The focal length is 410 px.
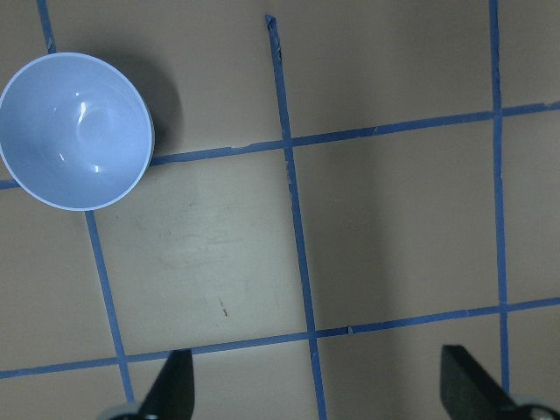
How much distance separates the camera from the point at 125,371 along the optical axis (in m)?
0.51

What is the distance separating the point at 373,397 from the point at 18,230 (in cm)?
48.3

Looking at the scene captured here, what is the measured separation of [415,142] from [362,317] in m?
0.22

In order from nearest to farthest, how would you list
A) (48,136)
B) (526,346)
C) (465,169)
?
(48,136)
(465,169)
(526,346)

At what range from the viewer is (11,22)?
1.420ft

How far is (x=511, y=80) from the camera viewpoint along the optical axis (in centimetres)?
45.2

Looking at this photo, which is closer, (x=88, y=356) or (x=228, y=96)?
(x=228, y=96)

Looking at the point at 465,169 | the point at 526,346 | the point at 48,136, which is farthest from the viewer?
the point at 526,346

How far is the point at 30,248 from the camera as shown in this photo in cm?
47.9

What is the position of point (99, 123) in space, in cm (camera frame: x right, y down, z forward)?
(-20.0, -9.6, 44.4)

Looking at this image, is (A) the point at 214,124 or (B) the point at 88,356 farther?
(B) the point at 88,356

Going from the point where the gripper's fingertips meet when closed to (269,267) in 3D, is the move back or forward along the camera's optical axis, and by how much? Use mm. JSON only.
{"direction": "forward", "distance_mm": 331}

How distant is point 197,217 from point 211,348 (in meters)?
0.17

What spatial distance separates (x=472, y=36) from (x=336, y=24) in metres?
0.15

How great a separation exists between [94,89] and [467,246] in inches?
18.10

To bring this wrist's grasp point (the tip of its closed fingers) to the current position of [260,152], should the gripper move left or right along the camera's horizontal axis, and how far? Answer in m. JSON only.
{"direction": "left", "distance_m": 0.038}

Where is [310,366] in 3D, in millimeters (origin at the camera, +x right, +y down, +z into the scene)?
(35, 196, 516)

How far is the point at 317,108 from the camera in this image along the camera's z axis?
17.99 inches

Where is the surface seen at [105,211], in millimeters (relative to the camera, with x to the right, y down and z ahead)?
(-206, 0, 474)

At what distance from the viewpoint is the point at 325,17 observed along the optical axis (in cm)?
43.9

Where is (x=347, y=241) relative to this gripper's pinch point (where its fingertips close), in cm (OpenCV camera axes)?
(6.6, -2.1, 32.6)

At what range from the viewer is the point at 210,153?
464 millimetres

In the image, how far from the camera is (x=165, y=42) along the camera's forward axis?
17.34 inches

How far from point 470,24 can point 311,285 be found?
0.34m

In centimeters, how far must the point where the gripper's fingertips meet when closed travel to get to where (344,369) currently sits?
39.1

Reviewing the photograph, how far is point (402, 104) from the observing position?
458 mm

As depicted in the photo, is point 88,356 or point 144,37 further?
point 88,356
